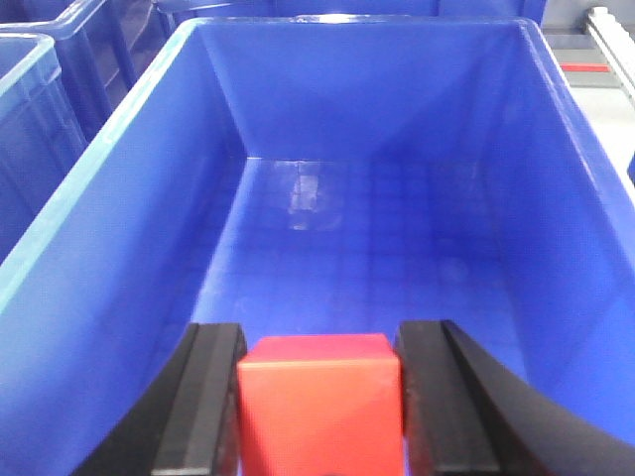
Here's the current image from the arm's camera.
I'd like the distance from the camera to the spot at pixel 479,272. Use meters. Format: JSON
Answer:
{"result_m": 0.469}
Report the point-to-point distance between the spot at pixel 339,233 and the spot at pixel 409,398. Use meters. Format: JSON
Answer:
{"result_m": 0.425}
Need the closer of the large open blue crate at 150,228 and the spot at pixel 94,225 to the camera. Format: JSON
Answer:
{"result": "spot at pixel 94,225"}
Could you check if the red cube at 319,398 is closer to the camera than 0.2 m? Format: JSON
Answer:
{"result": true}
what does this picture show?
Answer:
a dark gripper holds a red block over an empty blue bin, with parts of other blue bins around it.
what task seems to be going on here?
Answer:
placing a red block in a blue bin
